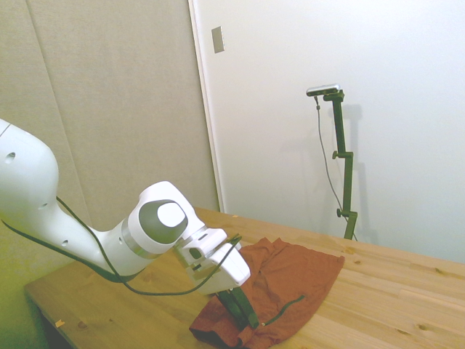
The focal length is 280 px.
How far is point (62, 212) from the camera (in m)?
0.48
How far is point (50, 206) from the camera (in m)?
0.42
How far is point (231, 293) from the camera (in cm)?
55.3
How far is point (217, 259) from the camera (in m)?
0.50
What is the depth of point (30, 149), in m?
0.37
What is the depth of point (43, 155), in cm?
37.9
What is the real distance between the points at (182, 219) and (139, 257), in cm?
9.8
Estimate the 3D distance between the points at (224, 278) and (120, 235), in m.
0.20
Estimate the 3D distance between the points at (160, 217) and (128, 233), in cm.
5.8
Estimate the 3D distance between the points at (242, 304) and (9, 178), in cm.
43.6
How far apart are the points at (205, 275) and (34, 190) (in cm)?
34.9
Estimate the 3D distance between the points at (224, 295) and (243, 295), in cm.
4.8
